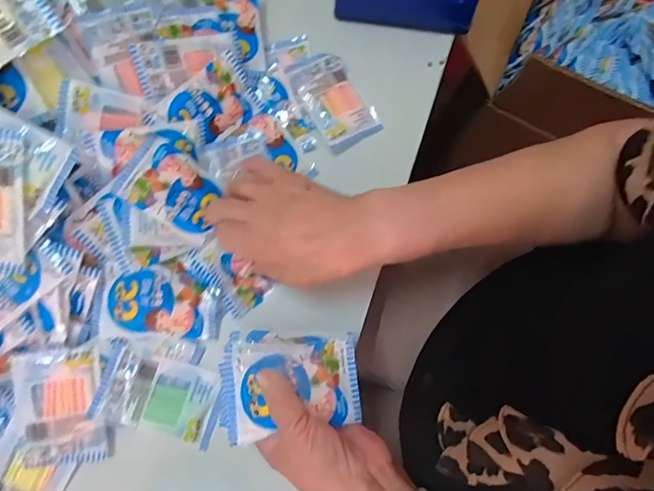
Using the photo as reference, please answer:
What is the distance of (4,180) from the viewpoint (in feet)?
1.03

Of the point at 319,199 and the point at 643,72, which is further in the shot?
the point at 643,72

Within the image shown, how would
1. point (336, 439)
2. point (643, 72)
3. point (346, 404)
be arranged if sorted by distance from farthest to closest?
point (643, 72), point (346, 404), point (336, 439)

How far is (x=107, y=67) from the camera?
36.1 cm

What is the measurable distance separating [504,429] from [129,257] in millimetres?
315

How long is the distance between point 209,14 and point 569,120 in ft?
1.40

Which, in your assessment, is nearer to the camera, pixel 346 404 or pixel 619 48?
pixel 346 404

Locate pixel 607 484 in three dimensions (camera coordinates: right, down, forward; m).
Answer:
(0.131, 0.112, 0.211)

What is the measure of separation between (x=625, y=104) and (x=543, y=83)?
0.08 metres

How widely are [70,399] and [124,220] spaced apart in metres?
0.16

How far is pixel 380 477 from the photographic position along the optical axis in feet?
1.02

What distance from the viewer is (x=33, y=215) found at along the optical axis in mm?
325

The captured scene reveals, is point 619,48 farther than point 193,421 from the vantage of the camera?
Yes

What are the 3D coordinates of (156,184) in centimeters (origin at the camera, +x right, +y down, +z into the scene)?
(-15.0, -5.3, 38.1)

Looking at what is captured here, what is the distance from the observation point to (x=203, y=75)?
39.6cm

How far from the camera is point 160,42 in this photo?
14.89 inches

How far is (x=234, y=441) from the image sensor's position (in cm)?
33.7

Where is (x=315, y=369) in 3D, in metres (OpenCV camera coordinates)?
(-0.010, 0.098, 0.350)

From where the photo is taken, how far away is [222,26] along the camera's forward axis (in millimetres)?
428

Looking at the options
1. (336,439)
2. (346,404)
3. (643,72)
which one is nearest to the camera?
(336,439)

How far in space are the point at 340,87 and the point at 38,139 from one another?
278mm

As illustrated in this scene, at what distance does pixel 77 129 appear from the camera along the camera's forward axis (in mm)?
352

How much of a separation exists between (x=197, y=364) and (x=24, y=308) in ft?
0.47
